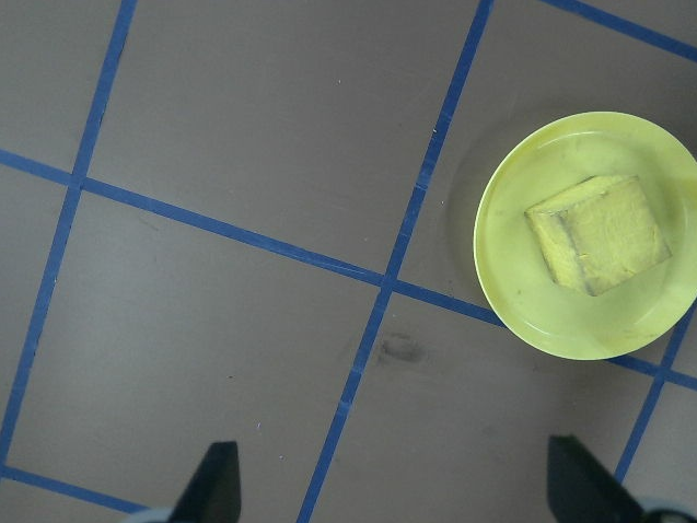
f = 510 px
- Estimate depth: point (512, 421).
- about 409 mm
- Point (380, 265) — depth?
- about 389 mm
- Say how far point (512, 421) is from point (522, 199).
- about 179 mm
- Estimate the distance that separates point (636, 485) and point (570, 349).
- about 142 mm
